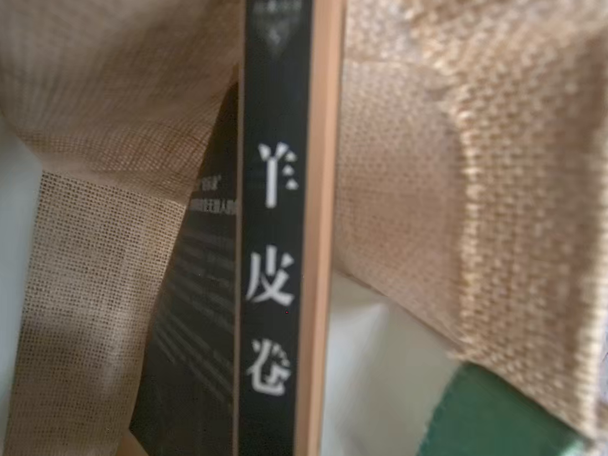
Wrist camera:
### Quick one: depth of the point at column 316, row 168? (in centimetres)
About 5 centimetres from the camera.

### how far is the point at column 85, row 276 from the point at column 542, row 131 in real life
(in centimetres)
Roughly 23 centimetres in a straight line.

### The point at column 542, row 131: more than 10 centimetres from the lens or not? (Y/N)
N

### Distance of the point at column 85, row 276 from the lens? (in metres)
The depth is 0.21 metres.

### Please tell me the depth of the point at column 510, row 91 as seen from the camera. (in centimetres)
7 centimetres.

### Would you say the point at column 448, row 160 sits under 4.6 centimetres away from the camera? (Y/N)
N

